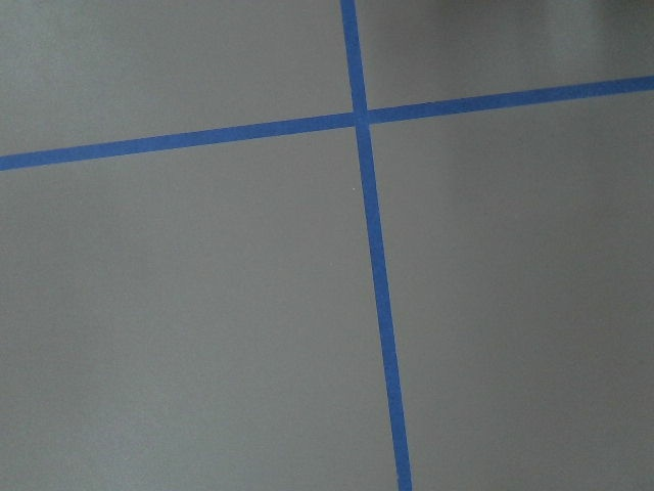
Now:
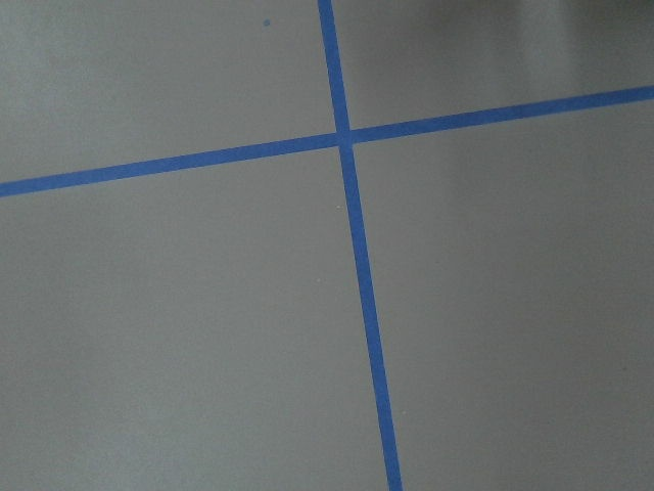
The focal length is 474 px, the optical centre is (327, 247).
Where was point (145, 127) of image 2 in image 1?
[156, 101]
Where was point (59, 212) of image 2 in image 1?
[65, 187]
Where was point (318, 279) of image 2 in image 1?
[331, 263]
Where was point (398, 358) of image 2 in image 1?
[410, 346]
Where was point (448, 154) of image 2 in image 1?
[468, 138]
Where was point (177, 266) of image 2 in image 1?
[185, 246]
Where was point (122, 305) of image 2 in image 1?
[127, 284]
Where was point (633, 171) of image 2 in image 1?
out of view
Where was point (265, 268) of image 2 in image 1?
[276, 250]
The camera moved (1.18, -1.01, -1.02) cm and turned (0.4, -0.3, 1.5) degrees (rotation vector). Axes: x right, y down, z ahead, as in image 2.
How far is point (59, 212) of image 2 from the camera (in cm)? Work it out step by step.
Match in image 1: (65, 187)
Lens distortion: small
With the camera's turn undone = (65, 187) rotated by (-0.4, 0.3, -1.5) degrees = (67, 197)
Parallax in y = 197 − 212 = -15 px
Pixels from centre = 197 − 247 = -50 px
Depth = (focal length × move down − pixels from centre × move ahead) / parallax = (474 × (-1.01) − (-50) × (-1.02)) / (-15) = (-478.74 − 51) / (-15) = -529.74 / (-15) = 35.3 cm
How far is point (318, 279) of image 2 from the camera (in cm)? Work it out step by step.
Match in image 1: (331, 263)
Lens distortion: small
With the camera's turn undone = (331, 263) rotated by (-0.4, 0.3, -1.5) degrees = (334, 266)
Parallax in x = 334 − 318 = 16 px
Pixels from centre = 334 − 327 = 7 px
Depth = (focal length × move right − pixels from centre × move ahead) / parallax = (474 × 1.18 − 7 × (-1.02)) / 16 = (559.32 − (-7.14)) / 16 = 566.46 / 16 = 35.4 cm
